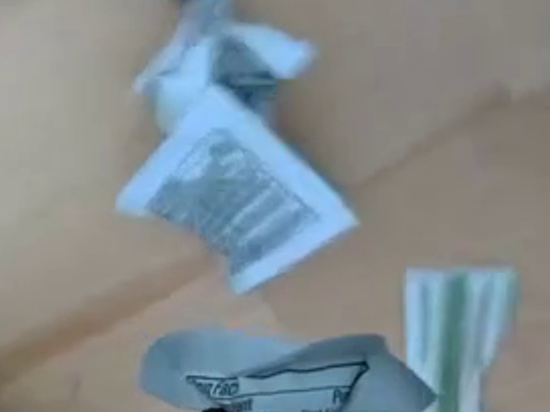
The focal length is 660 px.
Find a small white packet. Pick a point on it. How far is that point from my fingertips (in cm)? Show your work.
Where the fingertips would meet: at (278, 401), depth ≈ 11.0 cm
Small white packet: at (223, 180), depth ≈ 18.0 cm
Forward = object depth − fingertip depth = 18.0 − 11.0 = 7.0 cm
Right of the fingertips ≈ -0.9 cm
Down from the fingertips ≈ -4.8 cm
Straight-line distance = √(forward² + right² + down²) = √(7.0² + (-0.9)² + (-4.8)²) = 8.5 cm
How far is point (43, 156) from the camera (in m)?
0.190
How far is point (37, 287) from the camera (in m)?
0.210
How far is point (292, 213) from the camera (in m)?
0.187
